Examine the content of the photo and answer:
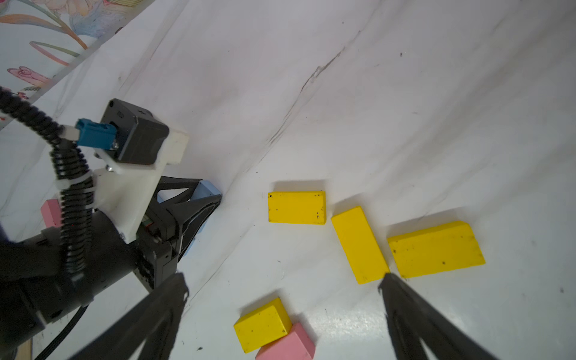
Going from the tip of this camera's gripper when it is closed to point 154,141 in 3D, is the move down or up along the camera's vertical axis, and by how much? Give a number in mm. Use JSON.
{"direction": "up", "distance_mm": 70}

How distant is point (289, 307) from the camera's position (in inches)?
8.79

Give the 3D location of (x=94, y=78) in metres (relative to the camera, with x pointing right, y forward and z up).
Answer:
(-0.344, 0.369, 0.161)

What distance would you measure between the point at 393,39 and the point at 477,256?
0.628 ft

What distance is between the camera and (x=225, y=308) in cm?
25.2

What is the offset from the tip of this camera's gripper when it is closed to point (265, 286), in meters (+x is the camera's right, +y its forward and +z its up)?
(-0.019, 0.139, -0.072)

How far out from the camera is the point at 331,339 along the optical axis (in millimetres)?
207

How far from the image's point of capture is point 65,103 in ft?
1.315

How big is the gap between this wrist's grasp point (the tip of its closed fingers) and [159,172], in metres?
0.114

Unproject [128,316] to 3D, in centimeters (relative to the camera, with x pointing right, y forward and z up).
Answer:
(-5.2, 6.9, -4.6)

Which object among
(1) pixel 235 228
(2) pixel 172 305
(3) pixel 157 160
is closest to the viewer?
(2) pixel 172 305

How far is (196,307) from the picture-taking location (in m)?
0.268

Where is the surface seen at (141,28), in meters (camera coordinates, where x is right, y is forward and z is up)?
(-0.230, 0.329, 0.221)

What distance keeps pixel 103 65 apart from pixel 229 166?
323 millimetres

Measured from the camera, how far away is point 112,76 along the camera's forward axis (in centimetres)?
35.1

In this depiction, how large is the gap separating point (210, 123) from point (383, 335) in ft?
0.959

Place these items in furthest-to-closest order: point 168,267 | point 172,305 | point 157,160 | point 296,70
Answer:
point 296,70 > point 168,267 > point 157,160 > point 172,305

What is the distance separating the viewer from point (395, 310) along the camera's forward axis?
0.278 feet

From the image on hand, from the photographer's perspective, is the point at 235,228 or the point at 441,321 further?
the point at 235,228

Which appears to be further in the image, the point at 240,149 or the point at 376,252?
the point at 240,149

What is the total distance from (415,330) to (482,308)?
0.157 meters

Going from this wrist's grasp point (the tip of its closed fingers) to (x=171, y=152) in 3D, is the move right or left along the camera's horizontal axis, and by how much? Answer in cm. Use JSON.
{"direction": "left", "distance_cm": 8.2}

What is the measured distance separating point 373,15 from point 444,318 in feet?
0.792

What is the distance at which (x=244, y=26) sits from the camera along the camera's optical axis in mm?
258

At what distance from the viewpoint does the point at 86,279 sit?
0.438ft

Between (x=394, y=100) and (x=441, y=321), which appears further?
(x=394, y=100)

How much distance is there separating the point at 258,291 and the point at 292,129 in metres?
0.181
